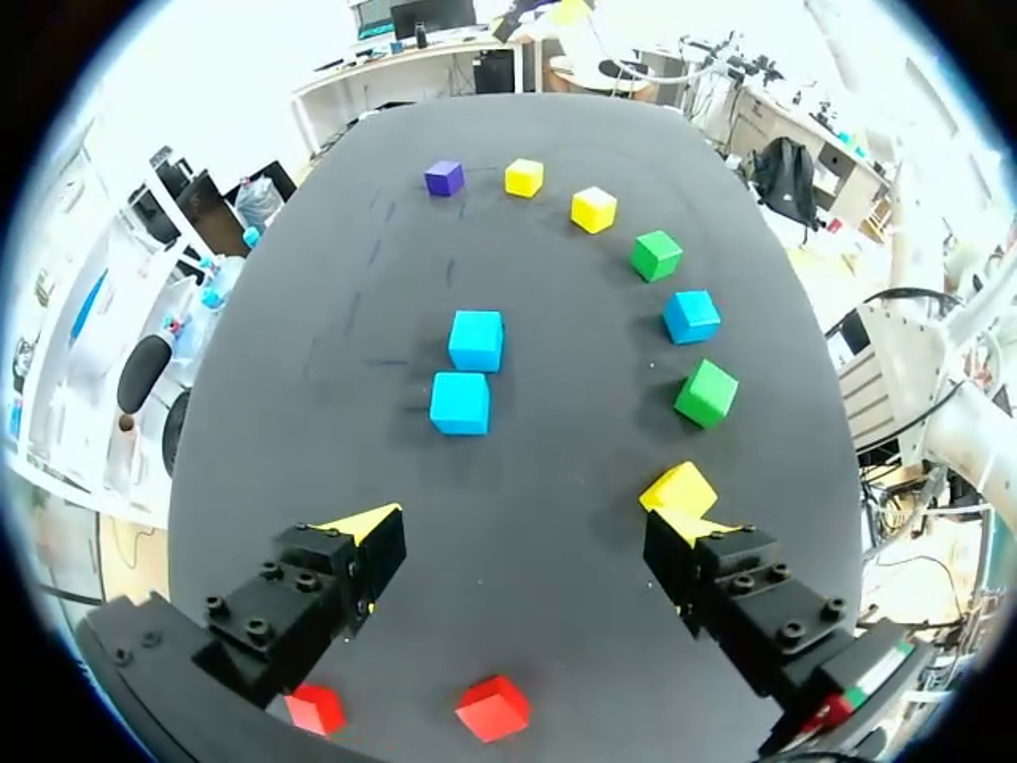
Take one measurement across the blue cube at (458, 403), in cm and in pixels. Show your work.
Physical span ≈ 3.4 cm
Opposite edges: (431, 403), (488, 403)
Span in pixels = 488 - 431 = 57 px
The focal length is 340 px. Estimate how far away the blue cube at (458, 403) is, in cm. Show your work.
Distance = focal length × physical span / span in pixels = 340 × 3.4 / 57 = 20.3 cm
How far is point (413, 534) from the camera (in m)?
0.19
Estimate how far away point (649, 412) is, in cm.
21.8
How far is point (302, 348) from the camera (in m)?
0.24
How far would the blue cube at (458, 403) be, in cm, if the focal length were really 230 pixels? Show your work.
Distance = focal length × physical span / span in pixels = 230 × 3.4 / 57 = 13.7 cm
